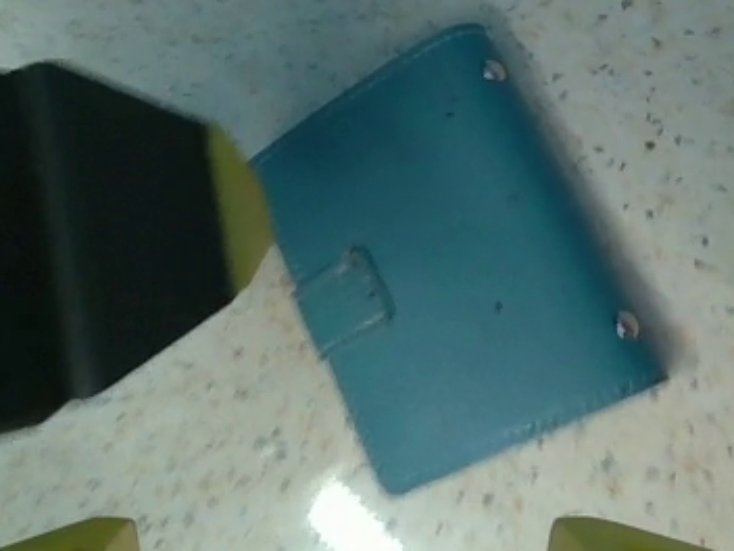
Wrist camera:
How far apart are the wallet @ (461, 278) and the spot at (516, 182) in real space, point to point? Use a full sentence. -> The wallet @ (461, 278) and the spot at (516, 182) sit about 2.7 cm from each other.
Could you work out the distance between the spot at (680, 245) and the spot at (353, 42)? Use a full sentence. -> The estimated distance from the spot at (353, 42) to the spot at (680, 245) is 11.1 cm.
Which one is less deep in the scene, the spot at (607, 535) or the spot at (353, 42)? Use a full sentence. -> In the depth comparison of the spot at (607, 535) and the spot at (353, 42), the closer one is the spot at (607, 535).
